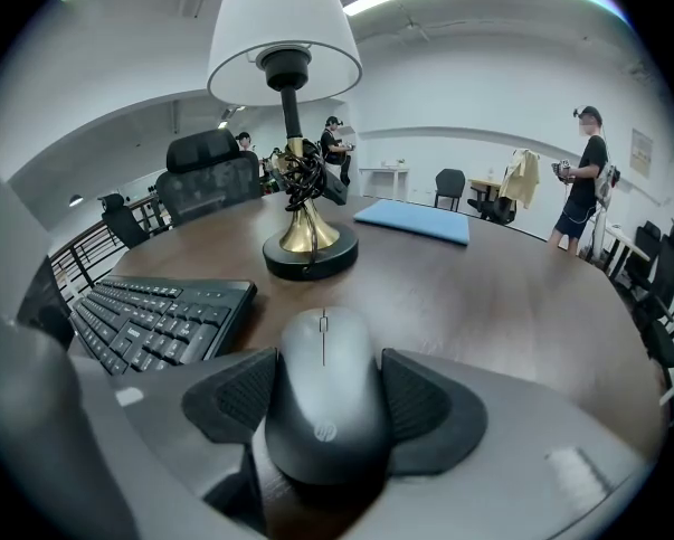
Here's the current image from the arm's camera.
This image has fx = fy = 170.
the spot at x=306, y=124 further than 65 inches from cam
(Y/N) Y
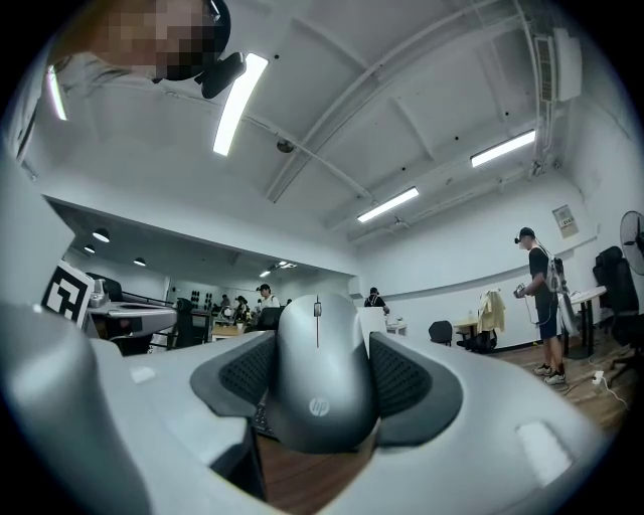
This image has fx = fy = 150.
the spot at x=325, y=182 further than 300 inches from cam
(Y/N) N
